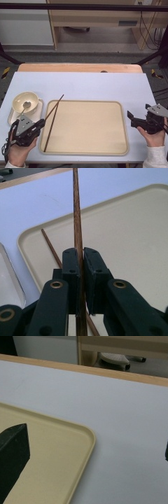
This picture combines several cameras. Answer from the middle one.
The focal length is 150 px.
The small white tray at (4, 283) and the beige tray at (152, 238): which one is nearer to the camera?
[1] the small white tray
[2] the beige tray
1
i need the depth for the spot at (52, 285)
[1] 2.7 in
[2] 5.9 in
1
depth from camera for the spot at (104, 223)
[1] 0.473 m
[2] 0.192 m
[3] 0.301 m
3
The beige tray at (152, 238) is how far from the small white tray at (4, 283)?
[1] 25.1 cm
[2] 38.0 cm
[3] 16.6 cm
1
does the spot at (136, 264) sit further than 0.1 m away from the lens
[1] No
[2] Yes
2
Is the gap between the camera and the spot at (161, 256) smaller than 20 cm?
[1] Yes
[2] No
2
